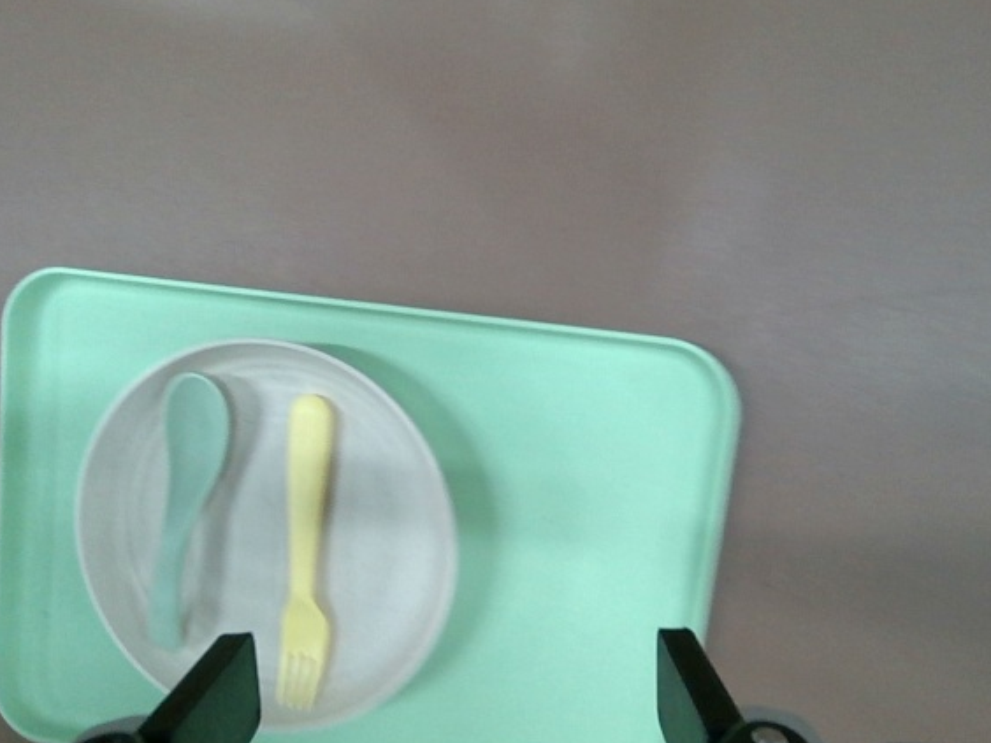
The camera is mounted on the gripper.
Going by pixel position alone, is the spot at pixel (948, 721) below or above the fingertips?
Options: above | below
below
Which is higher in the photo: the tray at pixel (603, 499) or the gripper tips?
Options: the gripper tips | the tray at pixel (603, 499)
the tray at pixel (603, 499)
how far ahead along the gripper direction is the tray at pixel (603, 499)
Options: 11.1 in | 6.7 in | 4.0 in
6.7 in
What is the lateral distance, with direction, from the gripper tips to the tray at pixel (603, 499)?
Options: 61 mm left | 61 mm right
61 mm right
